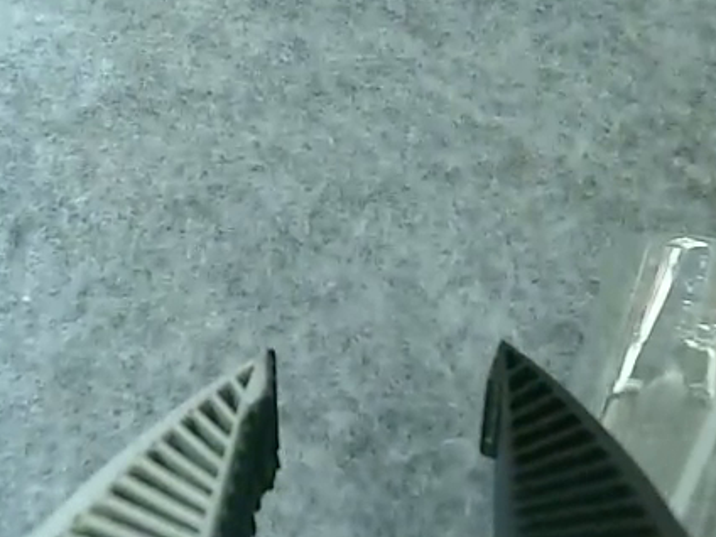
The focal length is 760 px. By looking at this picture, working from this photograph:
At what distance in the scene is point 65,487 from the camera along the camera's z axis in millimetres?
171

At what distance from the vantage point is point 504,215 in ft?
0.650

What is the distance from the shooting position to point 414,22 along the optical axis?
217 mm

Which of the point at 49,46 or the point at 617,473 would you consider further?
the point at 49,46

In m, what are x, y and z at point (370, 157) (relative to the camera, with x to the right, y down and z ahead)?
(0.003, -0.029, 0.202)

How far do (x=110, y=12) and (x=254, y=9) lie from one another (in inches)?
1.54

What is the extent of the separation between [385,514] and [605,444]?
0.259 ft

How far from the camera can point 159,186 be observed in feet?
0.645

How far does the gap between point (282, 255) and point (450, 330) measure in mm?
46

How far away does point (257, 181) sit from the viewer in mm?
198

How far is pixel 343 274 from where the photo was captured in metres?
0.191

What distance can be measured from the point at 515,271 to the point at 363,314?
41 mm

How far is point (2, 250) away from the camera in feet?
0.620

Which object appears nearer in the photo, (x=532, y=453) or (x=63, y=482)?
(x=532, y=453)

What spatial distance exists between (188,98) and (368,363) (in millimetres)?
86

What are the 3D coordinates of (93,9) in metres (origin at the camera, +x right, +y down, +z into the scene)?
(-0.073, -0.071, 0.214)

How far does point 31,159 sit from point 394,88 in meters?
0.097

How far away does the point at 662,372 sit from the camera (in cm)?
18.1

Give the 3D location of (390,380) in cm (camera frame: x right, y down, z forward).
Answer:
(0.8, 2.7, 18.2)

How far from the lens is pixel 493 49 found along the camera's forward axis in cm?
21.5

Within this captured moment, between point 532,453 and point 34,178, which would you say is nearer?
point 532,453
